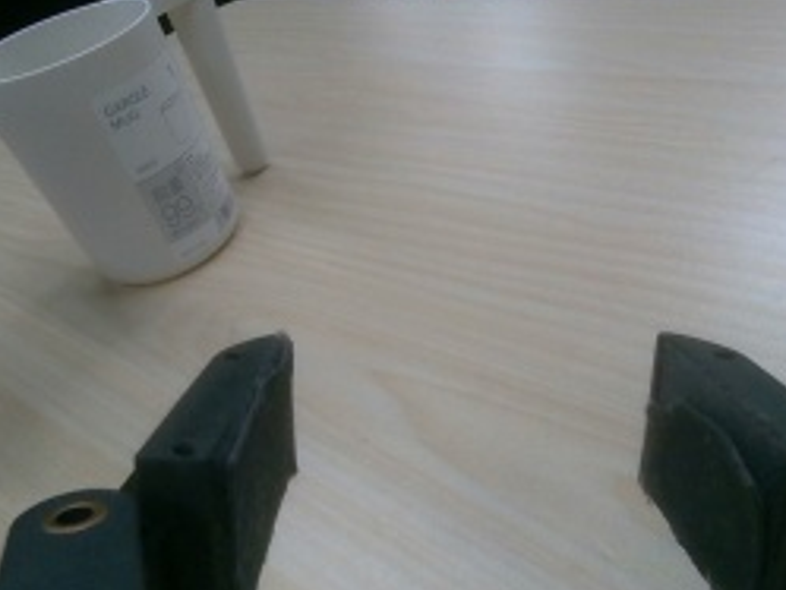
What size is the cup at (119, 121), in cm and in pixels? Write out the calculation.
True span ≈ 11.6 cm
Edges: (74, 11), (180, 271)
Span in pixels = √((180 - 74)² + (271 - 11)²) = 281 px
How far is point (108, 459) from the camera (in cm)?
22.6
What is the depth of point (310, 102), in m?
0.405
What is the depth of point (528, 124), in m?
0.326
